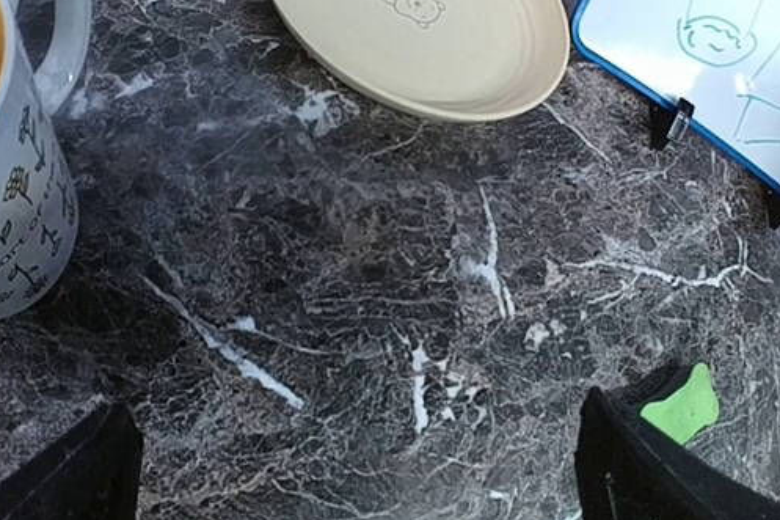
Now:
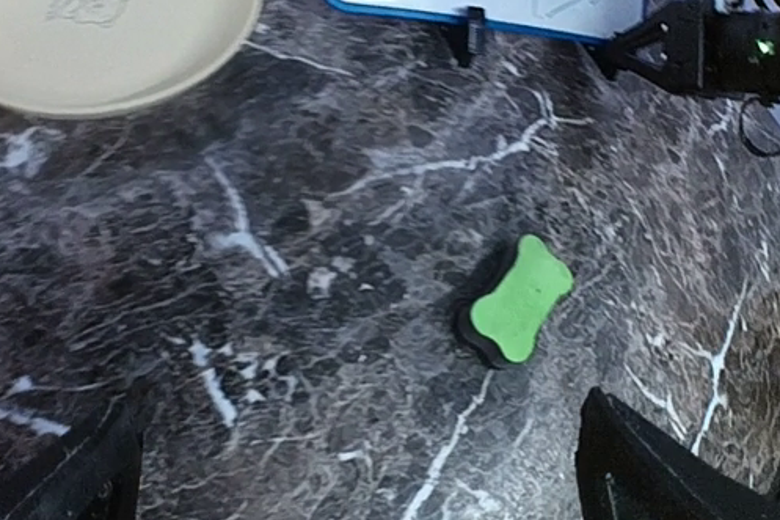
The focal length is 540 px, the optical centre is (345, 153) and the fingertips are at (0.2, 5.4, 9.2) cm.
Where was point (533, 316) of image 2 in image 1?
[680, 435]
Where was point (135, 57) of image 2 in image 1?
[442, 68]
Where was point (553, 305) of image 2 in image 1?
[696, 432]
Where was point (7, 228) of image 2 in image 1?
[281, 174]
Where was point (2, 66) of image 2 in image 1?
[319, 20]
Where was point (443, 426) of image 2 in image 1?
[575, 499]
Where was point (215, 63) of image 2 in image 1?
[515, 110]
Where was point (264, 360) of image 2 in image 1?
[468, 386]
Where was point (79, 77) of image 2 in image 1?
[388, 63]
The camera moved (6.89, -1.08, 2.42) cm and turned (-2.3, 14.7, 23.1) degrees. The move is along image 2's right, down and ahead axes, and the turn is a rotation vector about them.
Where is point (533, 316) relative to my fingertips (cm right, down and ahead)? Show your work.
Same point in image 1: (680, 435)
Lens distortion: too large to triangulate
Depth ≈ 25.3 cm
Right of the camera ≈ 9.5 cm
Down from the camera ≈ 8.2 cm
From the fingertips = (right, down, depth) - fingertips = (9.5, 8.2, 25.3) - (0.2, 5.4, 9.2) = (9.3, 2.8, 16.1) cm
Between the fingers? no
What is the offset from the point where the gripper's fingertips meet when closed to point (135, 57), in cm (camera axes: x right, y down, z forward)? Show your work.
Same point in image 1: (442, 68)
Lens distortion: too large to triangulate
Depth ≈ 27.8 cm
Right of the camera ≈ -11.5 cm
Down from the camera ≈ -5.3 cm
From the fingertips = (right, down, depth) - fingertips = (-11.5, -5.3, 27.8) - (0.2, 5.4, 9.2) = (-11.7, -10.7, 18.6) cm
Between the fingers? no
